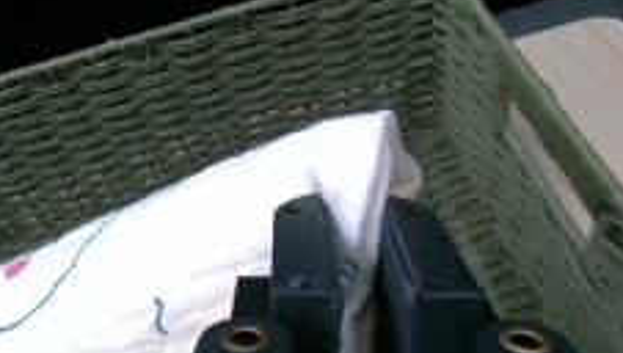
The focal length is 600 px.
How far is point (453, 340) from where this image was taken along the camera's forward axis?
7.5 cm

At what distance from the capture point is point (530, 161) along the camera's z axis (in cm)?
28.9

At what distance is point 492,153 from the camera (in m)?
0.320

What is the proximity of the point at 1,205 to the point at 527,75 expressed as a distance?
1.014ft

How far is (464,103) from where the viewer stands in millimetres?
343

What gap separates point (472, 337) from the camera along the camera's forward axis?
0.075 meters

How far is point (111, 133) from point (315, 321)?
300 mm

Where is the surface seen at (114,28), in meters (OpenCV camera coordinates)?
(-0.314, -0.235, 0.950)

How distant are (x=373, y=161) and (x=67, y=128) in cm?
26.8

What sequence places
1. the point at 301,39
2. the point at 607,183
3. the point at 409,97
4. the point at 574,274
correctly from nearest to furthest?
the point at 607,183, the point at 574,274, the point at 301,39, the point at 409,97

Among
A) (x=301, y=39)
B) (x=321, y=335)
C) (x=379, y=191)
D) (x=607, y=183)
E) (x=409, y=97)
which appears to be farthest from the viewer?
(x=409, y=97)

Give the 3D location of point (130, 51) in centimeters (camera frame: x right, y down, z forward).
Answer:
(-9.6, -6.6, 31.6)

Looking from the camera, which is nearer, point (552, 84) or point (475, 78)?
point (475, 78)

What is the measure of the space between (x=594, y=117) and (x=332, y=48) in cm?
18.5

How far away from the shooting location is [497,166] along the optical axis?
0.319 metres

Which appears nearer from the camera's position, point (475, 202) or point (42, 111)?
point (42, 111)

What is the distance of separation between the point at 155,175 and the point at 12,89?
10.0cm

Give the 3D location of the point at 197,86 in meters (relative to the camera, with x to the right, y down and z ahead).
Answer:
(-0.065, -0.051, 0.342)

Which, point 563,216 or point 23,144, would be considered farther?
point 23,144

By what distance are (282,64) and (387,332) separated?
0.276 metres

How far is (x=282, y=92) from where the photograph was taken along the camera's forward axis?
14.18 inches

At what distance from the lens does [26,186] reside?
358 millimetres

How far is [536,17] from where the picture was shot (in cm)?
127.1
